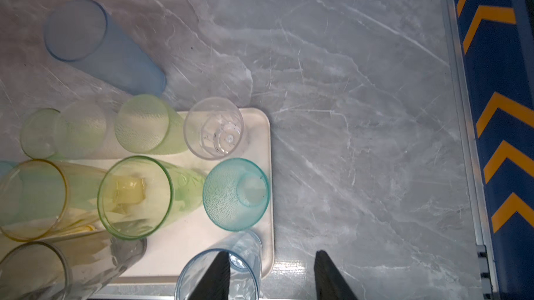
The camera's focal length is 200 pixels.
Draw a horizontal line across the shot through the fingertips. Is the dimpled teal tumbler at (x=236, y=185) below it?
No.
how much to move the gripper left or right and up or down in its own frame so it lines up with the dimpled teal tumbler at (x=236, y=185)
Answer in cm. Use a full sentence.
The in-plane displacement from the gripper axis to the dimpled teal tumbler at (x=236, y=185) amounts to 4.5 cm to the left and 5.6 cm down.
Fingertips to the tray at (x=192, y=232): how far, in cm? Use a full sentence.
Right now, the tray at (x=192, y=232) is 29.5 cm from the gripper tips.
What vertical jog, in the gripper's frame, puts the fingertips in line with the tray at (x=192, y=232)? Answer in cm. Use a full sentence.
The TCP, moving up or down in the gripper's frame to center on the tray at (x=192, y=232), needs to go 18.6 cm down.
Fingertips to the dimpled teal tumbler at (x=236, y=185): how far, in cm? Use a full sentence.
Right now, the dimpled teal tumbler at (x=236, y=185) is 15.0 cm from the gripper tips.
